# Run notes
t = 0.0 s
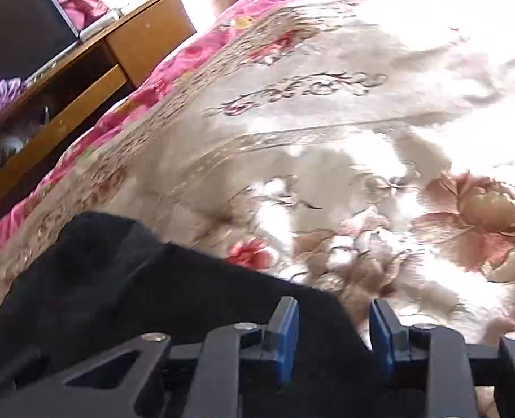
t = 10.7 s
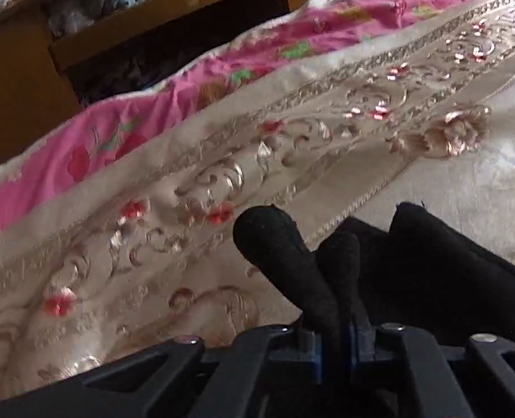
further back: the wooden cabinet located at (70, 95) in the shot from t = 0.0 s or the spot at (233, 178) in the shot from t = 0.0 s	The wooden cabinet located at (70, 95) in the shot from t = 0.0 s
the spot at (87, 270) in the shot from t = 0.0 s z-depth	0.322 metres
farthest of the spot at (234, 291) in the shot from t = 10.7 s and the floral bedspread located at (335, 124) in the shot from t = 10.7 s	The floral bedspread located at (335, 124) in the shot from t = 10.7 s
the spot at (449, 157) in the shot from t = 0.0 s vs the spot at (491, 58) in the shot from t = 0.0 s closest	The spot at (449, 157) in the shot from t = 0.0 s
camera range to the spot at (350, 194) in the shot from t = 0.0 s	0.293 metres
